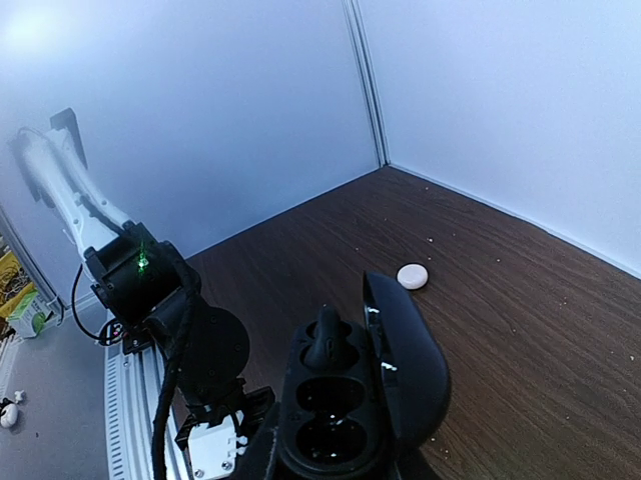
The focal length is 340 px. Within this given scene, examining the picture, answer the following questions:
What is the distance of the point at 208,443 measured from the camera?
0.784ft

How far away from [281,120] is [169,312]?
70.2cm

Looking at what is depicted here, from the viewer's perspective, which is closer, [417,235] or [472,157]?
[417,235]

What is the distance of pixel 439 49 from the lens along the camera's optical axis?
2.029ft

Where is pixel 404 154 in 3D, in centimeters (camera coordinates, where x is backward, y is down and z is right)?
(-91.3, -23.3, 21.9)

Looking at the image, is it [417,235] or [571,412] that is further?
[417,235]

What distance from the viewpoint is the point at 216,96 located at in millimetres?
720

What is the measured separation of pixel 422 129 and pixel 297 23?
1.354ft

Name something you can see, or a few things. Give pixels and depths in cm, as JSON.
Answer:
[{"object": "lid", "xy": [410, 365], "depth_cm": 6.7}, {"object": "charging case", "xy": [341, 401], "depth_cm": 7.6}]

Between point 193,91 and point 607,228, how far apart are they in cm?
88.4

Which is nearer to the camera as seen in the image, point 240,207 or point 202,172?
point 202,172

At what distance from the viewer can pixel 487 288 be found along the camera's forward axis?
0.484 m

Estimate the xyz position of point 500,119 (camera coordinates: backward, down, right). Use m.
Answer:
(-0.571, -0.230, 0.338)

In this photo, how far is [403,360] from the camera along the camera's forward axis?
0.069 metres

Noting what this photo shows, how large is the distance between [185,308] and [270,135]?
26.83 inches

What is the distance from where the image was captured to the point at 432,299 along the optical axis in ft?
1.635

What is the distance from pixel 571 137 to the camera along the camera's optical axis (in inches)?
17.74

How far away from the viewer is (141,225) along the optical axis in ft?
0.906
